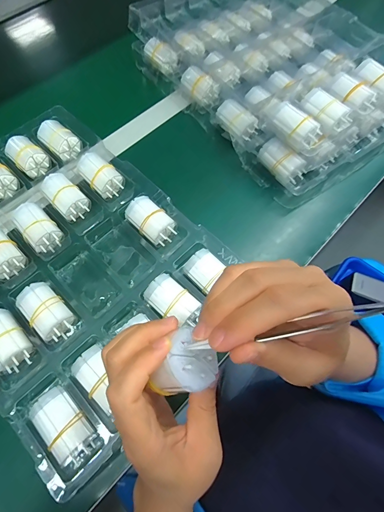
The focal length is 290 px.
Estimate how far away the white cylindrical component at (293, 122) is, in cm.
37.1
